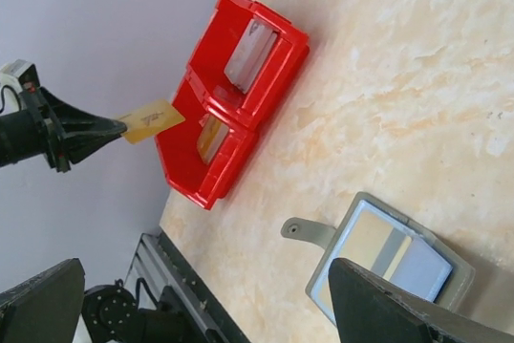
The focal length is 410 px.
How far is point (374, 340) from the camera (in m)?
0.108
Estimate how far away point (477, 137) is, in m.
0.275
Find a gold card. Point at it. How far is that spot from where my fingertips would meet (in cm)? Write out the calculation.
Where the fingertips would meet: pixel (206, 266), depth ~ 14.9 cm
Gold card: pixel (151, 120), depth ~ 53.9 cm
Forward = object depth - fingertip depth = 53.9 - 14.9 = 39.0 cm
Right of the fingertips ~ -8.2 cm
Down from the fingertips ~ -13.6 cm
Distance = sqrt(forward**2 + right**2 + down**2) = sqrt(39.0**2 + (-8.2)**2 + (-13.6)**2) = 42.1 cm
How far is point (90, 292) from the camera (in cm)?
50.5
